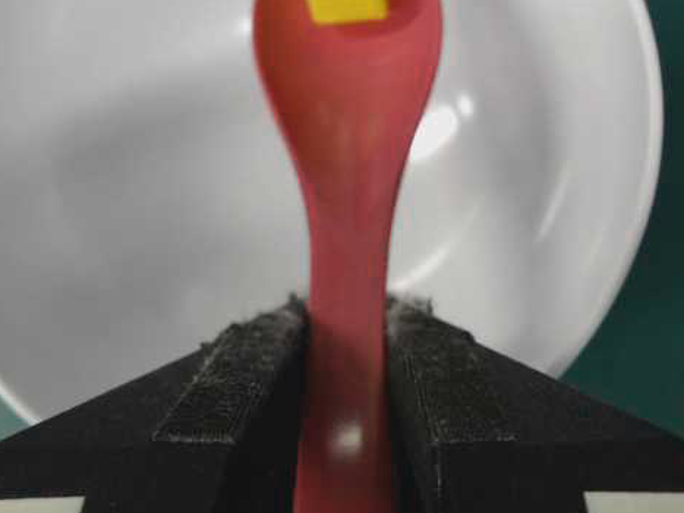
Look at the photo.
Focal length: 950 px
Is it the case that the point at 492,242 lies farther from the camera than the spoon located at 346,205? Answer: yep
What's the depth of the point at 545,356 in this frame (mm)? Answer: About 187 mm from the camera.
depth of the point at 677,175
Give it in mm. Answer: It's roughly 238 mm from the lens.
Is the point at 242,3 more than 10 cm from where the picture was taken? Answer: yep
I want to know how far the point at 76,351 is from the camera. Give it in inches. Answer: It's 8.2 in away.
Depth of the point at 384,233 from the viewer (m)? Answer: 0.163 m, roughly.
